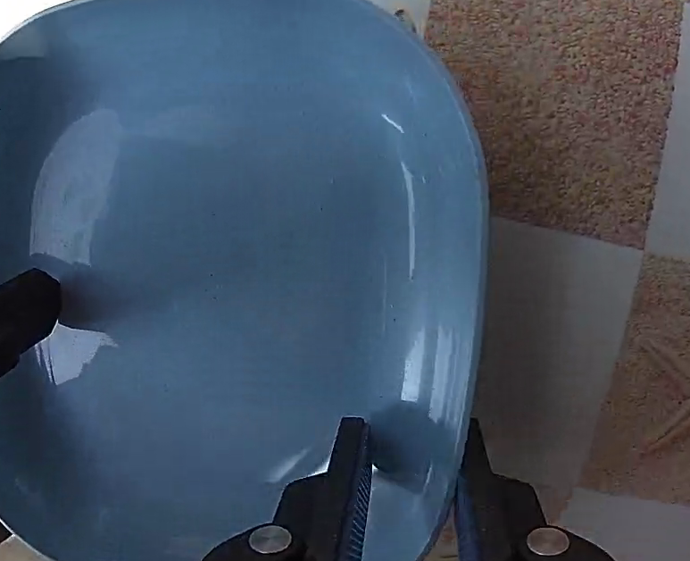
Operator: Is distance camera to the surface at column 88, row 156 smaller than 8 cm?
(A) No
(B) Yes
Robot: A
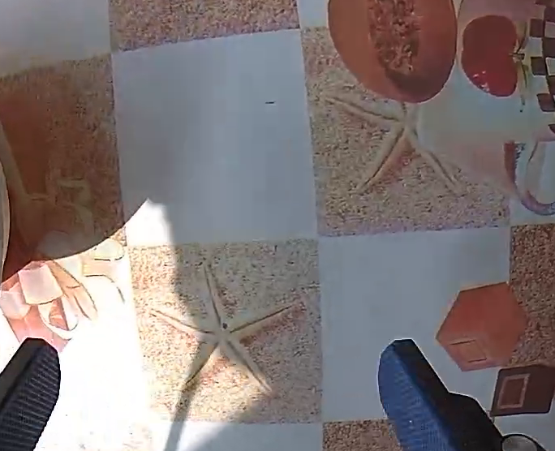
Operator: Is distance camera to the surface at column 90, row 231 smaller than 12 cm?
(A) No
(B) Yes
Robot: A
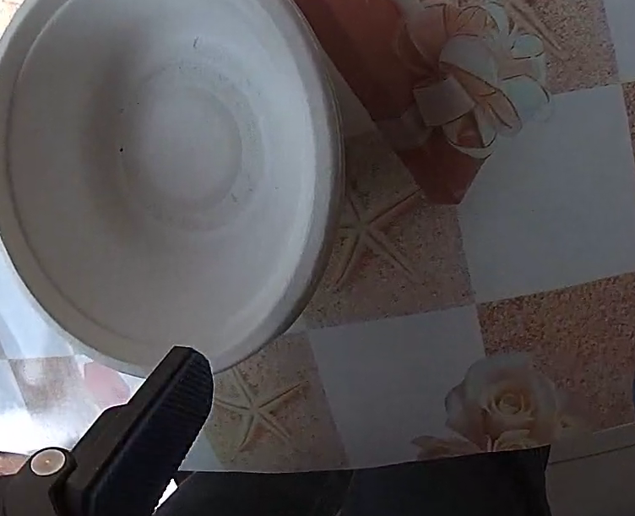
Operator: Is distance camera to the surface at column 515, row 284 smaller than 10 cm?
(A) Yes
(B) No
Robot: B
